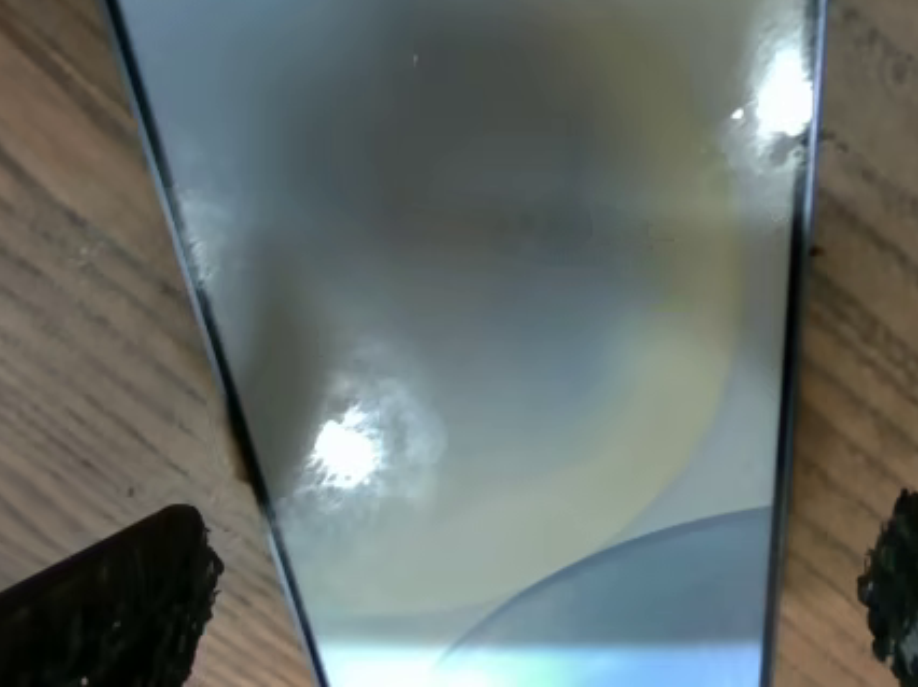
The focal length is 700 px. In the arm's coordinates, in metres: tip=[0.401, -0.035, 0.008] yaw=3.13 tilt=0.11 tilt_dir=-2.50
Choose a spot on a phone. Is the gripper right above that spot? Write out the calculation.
Phone: pixel (477, 104)
Where the gripper would land: (542, 505)
Gap right in the image ≈ -0.008 m
Gap up in the image ≈ 0.057 m
Image right, in the arm's axes = (cos(yaw), sin(yaw)) = (cos(3.13), sin(3.13)) = (-1.000, 0.012)
Image up, in the arm's axes = (-sin(yaw), cos(yaw)) = (-0.012, -1.000)
Move = gap right × image right + gap up × image up = -0.008 × (-1.000, 0.012) + 0.057 × (-0.012, -1.000) = (0.007, -0.057) m
Goal = tip + move = (0.401, -0.035) + (0.007, -0.057) = (0.408, -0.092) m
Distance to move = √(0.007² + (-0.057)²) = 0.057 m
Lined up (within 0.02 m)? 0.057 ≥ 0.02, so no
